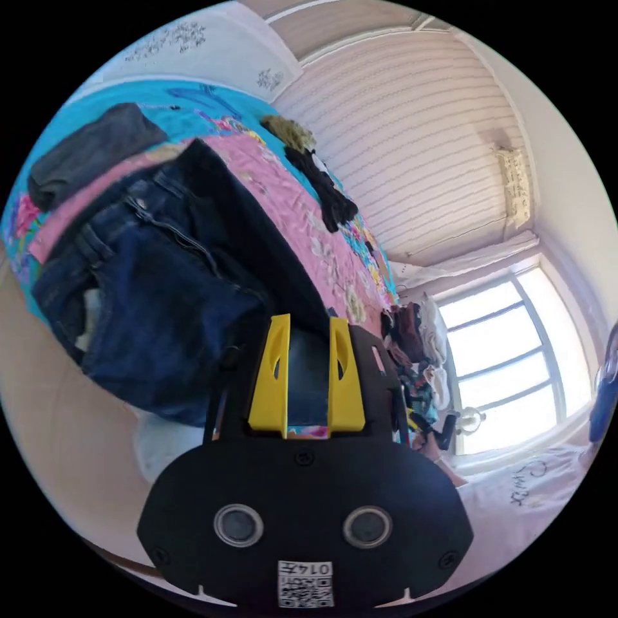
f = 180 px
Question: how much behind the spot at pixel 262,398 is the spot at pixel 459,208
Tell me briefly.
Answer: by 4.4 ft

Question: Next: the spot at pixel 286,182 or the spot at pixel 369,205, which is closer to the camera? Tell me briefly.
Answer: The nearer one is the spot at pixel 286,182.

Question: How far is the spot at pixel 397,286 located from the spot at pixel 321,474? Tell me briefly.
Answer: Roughly 7.9 ft in a straight line.

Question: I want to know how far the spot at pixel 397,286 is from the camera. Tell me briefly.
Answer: Somewhere near 7.1 ft.

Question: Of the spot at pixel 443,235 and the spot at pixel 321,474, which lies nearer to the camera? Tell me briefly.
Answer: The spot at pixel 321,474 is nearer the lens.

